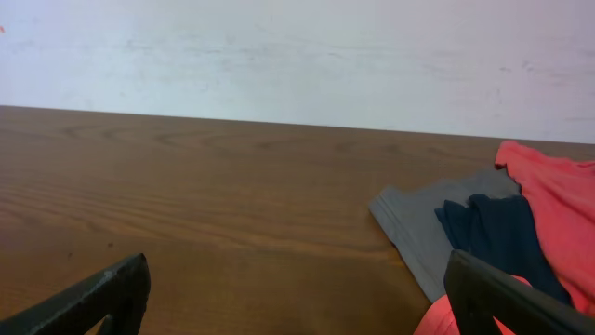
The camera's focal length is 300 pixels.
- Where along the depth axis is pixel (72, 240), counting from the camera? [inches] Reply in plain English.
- The camera is 13.0 inches from pixel (72, 240).
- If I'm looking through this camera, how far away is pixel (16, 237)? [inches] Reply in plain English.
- I'd estimate 13.1 inches.
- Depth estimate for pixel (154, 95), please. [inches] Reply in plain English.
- It's roughly 24.6 inches from the lens.
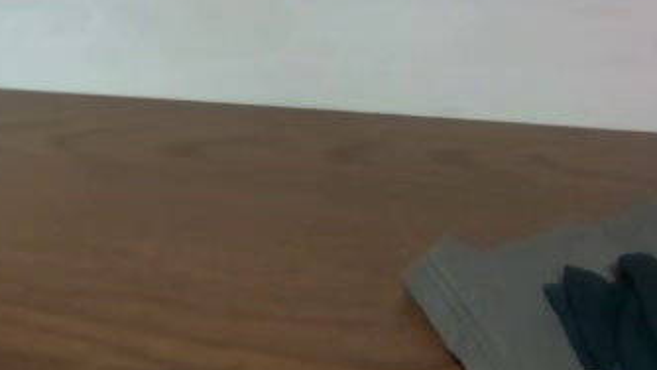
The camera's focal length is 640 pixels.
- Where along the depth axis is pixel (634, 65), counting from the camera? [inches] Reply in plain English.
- The camera is 23.0 inches from pixel (634, 65).
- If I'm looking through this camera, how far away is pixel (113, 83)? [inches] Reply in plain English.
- I'd estimate 23.6 inches.
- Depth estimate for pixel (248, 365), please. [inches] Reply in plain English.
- It's roughly 12.7 inches from the lens.
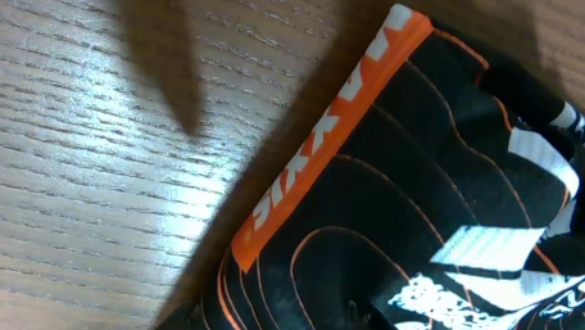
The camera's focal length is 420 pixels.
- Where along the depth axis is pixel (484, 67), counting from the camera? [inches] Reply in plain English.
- The camera is 4.3 inches from pixel (484, 67).
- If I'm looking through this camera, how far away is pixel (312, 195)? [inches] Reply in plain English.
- I'd estimate 3.8 inches.
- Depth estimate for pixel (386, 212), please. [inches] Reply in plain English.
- It's roughly 3.5 inches from the lens.
